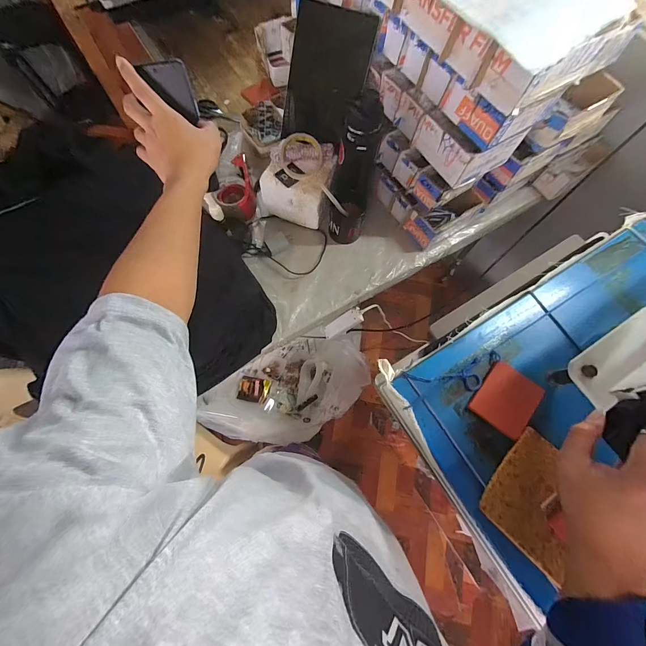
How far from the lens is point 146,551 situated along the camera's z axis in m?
0.15

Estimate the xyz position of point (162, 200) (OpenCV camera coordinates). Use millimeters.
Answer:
(-195, -148, 381)

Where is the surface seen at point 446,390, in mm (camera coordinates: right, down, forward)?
(185, 102, 472)

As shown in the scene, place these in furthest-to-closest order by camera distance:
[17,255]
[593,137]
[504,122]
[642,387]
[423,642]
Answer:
[593,137] → [17,255] → [504,122] → [642,387] → [423,642]

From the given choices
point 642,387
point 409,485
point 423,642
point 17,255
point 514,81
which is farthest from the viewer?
point 409,485

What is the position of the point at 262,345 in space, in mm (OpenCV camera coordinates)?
(-125, 46, 647)

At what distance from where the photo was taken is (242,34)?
3.545 feet

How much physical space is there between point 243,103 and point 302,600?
1.18 meters

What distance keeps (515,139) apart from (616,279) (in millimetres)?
316

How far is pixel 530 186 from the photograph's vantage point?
32.72 inches

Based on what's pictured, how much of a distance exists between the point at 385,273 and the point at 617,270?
0.42 metres

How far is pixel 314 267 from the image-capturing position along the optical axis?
0.75m

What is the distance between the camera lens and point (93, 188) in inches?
29.66

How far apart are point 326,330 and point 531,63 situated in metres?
0.64

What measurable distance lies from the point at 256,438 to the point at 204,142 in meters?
0.70

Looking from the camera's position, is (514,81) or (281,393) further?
(281,393)

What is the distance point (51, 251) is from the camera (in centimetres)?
68.4

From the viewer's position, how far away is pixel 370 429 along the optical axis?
1.36m

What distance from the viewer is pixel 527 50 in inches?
15.65

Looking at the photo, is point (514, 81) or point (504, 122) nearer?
point (514, 81)

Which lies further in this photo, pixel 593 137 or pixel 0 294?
pixel 593 137

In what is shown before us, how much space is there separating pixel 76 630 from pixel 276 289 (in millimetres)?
641

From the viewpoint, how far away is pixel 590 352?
1.415ft
